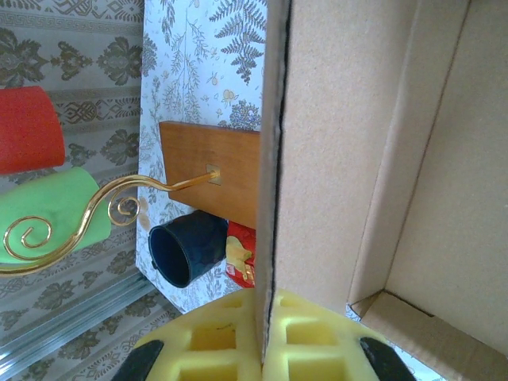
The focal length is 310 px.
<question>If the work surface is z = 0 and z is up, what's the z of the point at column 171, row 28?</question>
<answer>0.0 centimetres</answer>
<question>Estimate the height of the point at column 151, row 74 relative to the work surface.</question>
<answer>0.0 centimetres</answer>
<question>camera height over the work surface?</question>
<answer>28.4 centimetres</answer>
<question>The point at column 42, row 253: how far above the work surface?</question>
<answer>22.2 centimetres</answer>
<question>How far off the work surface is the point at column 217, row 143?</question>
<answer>1.8 centimetres</answer>
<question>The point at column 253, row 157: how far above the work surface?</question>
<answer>1.8 centimetres</answer>
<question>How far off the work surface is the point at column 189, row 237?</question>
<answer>6.9 centimetres</answer>
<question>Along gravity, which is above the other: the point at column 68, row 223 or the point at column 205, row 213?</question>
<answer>the point at column 68, row 223</answer>
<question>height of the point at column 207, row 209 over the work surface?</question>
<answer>1.8 centimetres</answer>
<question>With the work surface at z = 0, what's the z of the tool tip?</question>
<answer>22.5 centimetres</answer>
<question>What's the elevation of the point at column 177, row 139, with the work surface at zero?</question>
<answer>1.8 centimetres</answer>
